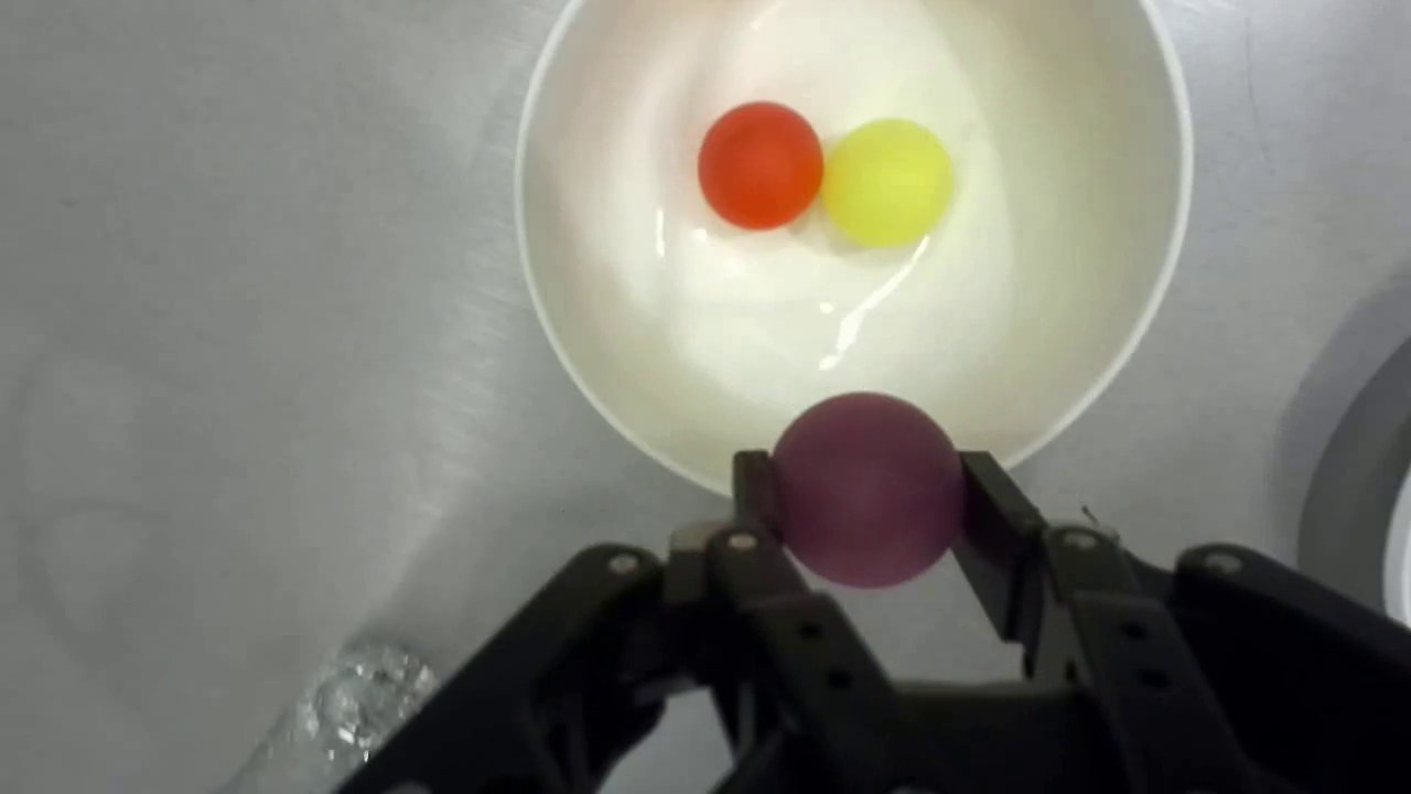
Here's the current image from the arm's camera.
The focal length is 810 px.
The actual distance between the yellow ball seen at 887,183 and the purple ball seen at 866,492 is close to 12.4 centimetres.
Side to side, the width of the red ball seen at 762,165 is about 3.7 centimetres.
